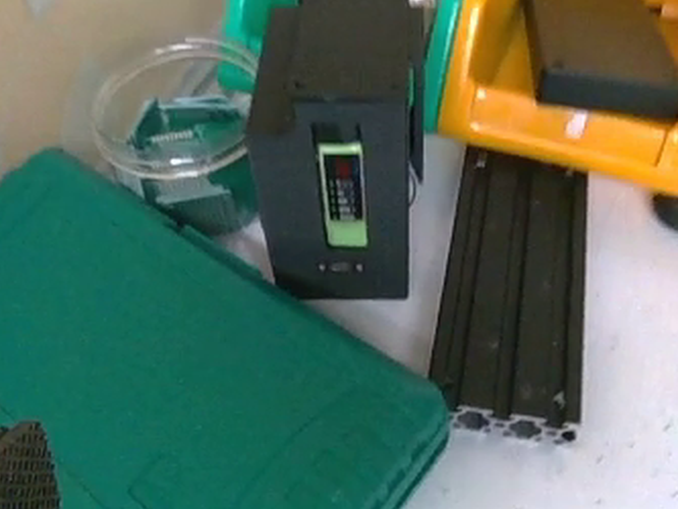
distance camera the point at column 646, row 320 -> About 0.342 m
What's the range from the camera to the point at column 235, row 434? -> About 0.275 m
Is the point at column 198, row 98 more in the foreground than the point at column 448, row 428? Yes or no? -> No
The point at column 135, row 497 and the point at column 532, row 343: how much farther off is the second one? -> About 0.053 m
